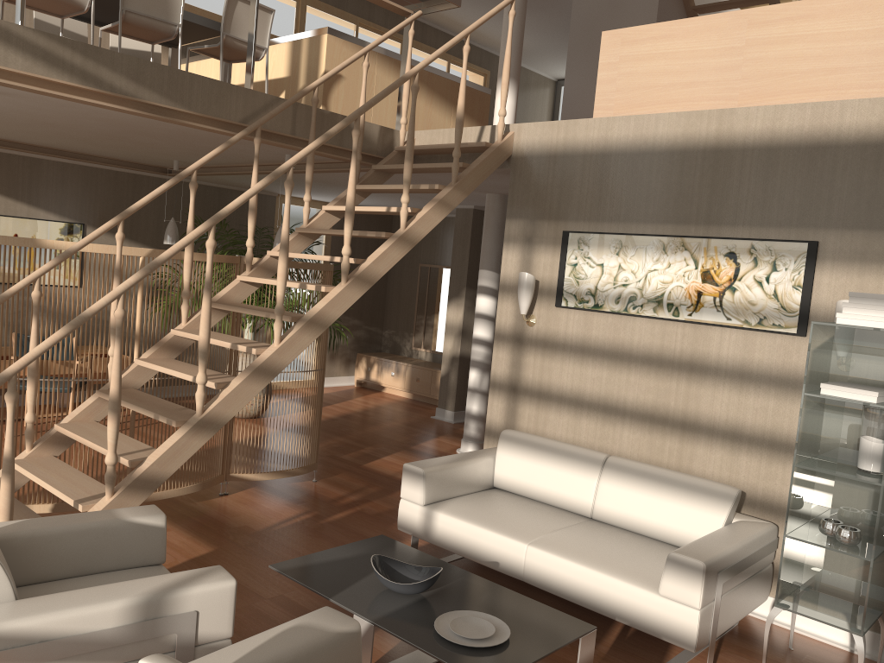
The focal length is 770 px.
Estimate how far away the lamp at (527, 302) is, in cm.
500.7
